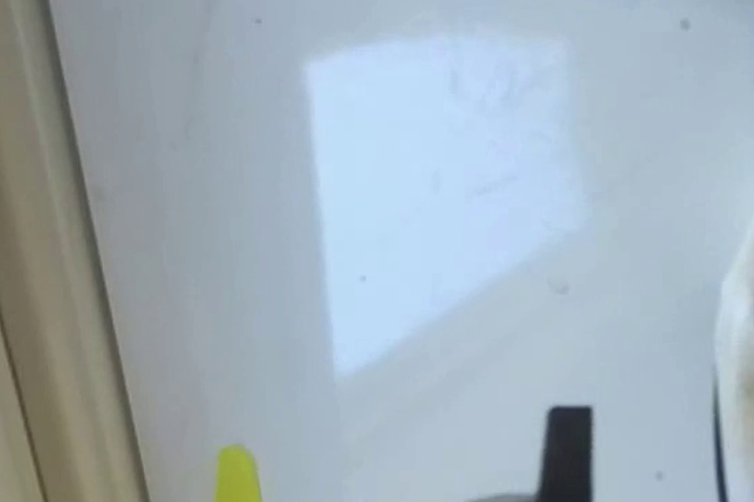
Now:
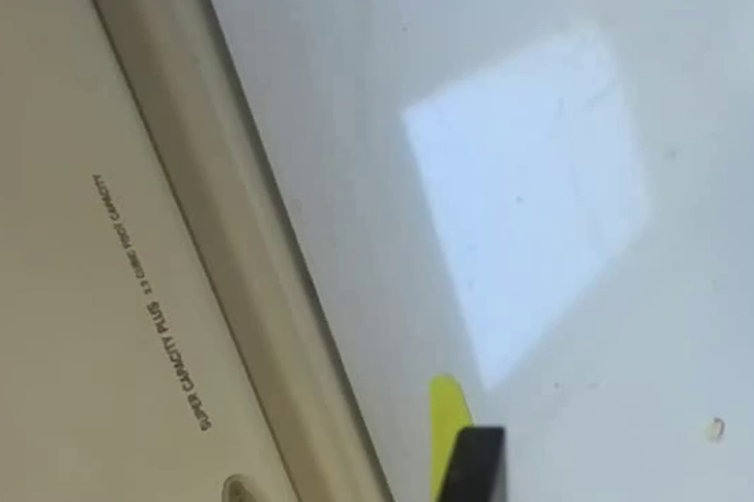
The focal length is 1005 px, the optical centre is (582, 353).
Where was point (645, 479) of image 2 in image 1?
out of view
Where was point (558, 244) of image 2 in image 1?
[400, 348]
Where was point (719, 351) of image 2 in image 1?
out of view
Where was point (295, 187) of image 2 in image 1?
[100, 169]
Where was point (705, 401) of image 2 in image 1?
out of view
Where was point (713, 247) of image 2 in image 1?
hidden
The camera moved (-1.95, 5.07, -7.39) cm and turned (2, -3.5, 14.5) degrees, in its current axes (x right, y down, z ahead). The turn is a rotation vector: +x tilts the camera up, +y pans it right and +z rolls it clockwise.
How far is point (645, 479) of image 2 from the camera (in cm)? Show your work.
In image 1: out of view, so can't triangulate
Estimated depth ≈ 34.7 cm
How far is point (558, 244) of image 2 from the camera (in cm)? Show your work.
In image 1: (400, 348)
Lens distortion: small
Corrected for the turn = (400, 348) rotated by (-2, 3.5, -14.5) degrees = (471, 420)
Parallax in y = 420 − 244 = 176 px
Pixels from centre = 420 − 353 = 67 px
Depth = (focal length × move down − pixels from centre × move ahead) / parallax = (1005 × 5.07 − 67 × (-7.39)) / 176 = (5095.35 − (-495.13)) / 176 = 5590.48 / 176 = 31.8 cm
